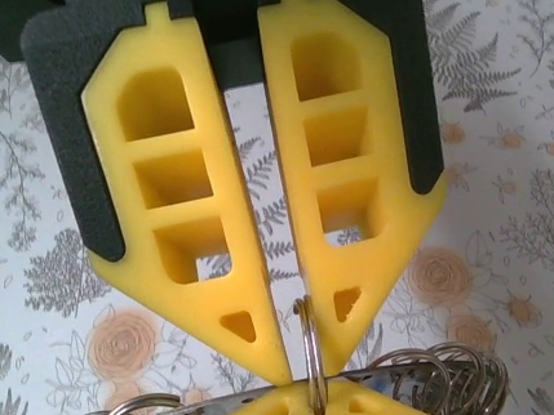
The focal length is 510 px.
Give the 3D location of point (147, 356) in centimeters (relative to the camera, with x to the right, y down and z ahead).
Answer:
(-7.4, 8.5, 29.3)

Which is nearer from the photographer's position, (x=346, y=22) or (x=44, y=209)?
(x=346, y=22)

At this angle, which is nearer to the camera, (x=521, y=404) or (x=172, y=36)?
(x=172, y=36)

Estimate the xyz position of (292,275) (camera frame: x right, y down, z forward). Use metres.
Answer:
(0.010, 0.042, 0.315)

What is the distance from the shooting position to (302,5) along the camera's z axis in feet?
0.27

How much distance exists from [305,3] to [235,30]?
1.20 inches

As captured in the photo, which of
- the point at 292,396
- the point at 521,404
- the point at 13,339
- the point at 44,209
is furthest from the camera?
the point at 44,209

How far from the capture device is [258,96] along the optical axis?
391 millimetres

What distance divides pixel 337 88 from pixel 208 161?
0.094 feet

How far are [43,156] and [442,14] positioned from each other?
1.131 feet

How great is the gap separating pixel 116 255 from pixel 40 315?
0.26m

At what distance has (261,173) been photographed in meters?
0.35

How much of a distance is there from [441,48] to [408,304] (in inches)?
9.05

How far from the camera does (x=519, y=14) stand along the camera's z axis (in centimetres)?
43.3

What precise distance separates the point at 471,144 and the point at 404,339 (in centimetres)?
15.8

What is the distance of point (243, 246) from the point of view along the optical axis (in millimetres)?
88

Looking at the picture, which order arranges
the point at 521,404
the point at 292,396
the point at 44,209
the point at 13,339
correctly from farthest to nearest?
1. the point at 44,209
2. the point at 13,339
3. the point at 521,404
4. the point at 292,396

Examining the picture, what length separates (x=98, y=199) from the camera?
0.282 ft

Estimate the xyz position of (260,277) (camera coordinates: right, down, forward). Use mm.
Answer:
(-3, 12, 89)

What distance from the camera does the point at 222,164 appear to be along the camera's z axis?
87 millimetres

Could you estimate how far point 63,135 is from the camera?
3.33 inches

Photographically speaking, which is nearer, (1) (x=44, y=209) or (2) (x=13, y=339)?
(2) (x=13, y=339)

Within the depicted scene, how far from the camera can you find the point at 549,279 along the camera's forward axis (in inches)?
12.07
